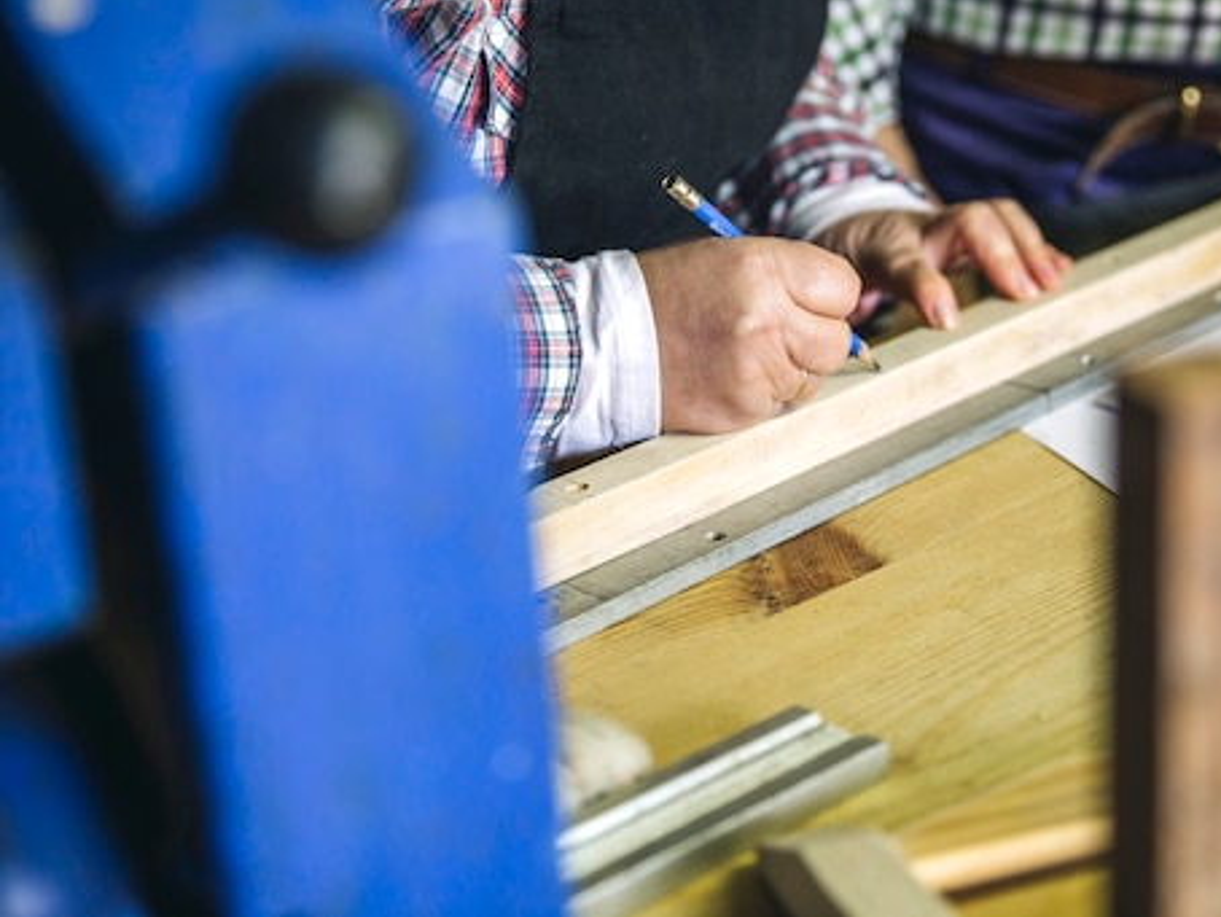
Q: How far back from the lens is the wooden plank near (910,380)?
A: Roughly 49.9 in.
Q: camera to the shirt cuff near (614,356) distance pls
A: Roughly 49.2 in from the viewpoint.
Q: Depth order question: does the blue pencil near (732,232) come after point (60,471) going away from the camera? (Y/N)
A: Y
